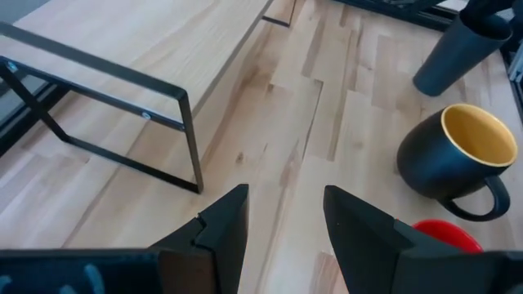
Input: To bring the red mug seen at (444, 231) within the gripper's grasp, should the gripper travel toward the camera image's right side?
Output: Yes
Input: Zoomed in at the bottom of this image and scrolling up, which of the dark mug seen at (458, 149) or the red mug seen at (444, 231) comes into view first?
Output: The red mug
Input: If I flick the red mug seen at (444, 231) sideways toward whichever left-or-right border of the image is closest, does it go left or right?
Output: Right
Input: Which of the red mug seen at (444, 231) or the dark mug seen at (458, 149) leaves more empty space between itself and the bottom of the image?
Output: The dark mug
